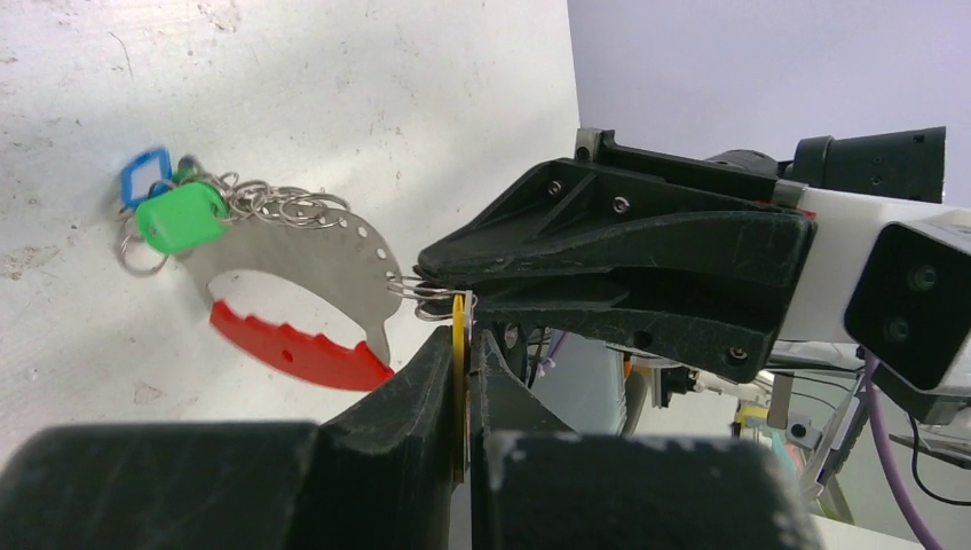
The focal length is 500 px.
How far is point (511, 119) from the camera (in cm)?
54.0
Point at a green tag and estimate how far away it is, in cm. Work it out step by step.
Location: (180, 217)
Opposite edges: (171, 191), (194, 247)
Span in pixels = sqrt((194 - 171)**2 + (247 - 191)**2) = 61 px
Actual span ~ 2.5 cm
Depth = focal length * actual span / span in pixels = 500 * 2.5 / 61 = 20.5 cm
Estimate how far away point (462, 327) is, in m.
0.131
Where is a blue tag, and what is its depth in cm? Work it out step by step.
Location: (147, 171)
Opposite edges: (120, 191), (170, 162)
Span in pixels = sqrt((170 - 120)**2 + (191 - 162)**2) = 58 px
Actual span ~ 2.6 cm
Depth = focal length * actual span / span in pixels = 500 * 2.6 / 58 = 22.4 cm
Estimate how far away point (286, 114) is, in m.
0.298
